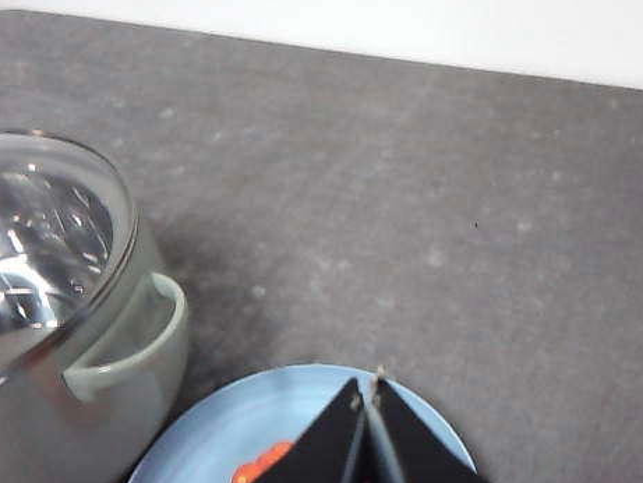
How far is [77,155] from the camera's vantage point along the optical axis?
0.406 metres

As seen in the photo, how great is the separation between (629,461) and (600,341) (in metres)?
0.094

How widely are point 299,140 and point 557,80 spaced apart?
0.311 metres

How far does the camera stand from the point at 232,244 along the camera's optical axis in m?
0.545

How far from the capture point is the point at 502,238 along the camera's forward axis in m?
0.524

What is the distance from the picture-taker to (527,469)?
368mm

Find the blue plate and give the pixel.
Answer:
[188,476]

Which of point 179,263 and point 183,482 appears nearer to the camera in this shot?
point 183,482

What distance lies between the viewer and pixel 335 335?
460 millimetres

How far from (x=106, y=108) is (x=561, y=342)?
1.815ft

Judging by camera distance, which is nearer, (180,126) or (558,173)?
(558,173)

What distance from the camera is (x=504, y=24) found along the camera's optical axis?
71.2cm

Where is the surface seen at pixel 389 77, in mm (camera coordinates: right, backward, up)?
(81, -751, 194)

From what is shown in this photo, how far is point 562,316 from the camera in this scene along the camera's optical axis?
0.454 m

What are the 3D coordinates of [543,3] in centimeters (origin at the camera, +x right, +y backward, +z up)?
(24.0, -68.1, 25.7)

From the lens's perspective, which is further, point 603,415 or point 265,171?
point 265,171

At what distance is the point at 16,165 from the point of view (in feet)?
1.366
